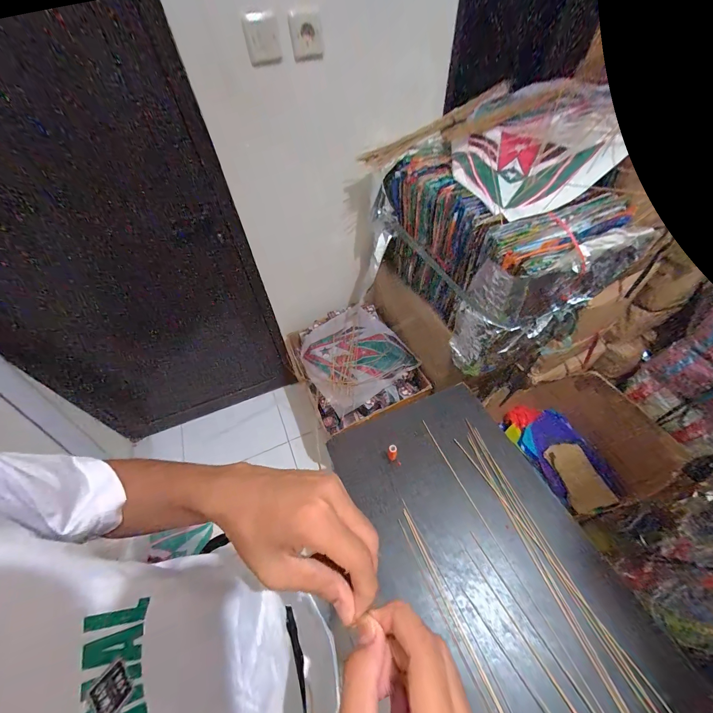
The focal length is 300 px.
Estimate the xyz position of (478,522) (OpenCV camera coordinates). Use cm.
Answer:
(24.0, 32.7, 59.0)

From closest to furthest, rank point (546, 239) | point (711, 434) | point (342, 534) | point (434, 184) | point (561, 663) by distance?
point (342, 534)
point (561, 663)
point (546, 239)
point (434, 184)
point (711, 434)

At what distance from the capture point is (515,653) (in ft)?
1.590

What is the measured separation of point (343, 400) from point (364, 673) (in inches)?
37.53

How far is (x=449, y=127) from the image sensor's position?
0.916 metres

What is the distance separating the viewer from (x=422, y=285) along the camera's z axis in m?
1.025

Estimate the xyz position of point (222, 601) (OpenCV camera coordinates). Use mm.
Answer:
(-117, 214, 262)

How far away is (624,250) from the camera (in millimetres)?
677

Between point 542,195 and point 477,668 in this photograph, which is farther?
point 542,195

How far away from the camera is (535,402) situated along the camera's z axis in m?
1.314

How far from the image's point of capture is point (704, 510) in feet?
2.965

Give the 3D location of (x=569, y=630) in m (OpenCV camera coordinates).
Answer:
(0.345, 0.444, 0.486)

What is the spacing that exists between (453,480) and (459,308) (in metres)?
0.459

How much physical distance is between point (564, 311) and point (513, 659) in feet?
2.385

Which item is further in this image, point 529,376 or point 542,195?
point 529,376

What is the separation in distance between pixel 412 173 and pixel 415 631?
36.85 inches

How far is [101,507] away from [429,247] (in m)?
0.912

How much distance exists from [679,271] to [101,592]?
1561 millimetres

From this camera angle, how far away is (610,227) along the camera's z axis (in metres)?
0.674

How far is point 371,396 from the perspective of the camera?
1.154m

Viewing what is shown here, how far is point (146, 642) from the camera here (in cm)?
18.7

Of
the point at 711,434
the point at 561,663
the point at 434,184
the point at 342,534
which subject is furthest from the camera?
the point at 711,434

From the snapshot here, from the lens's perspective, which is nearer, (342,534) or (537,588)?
(342,534)
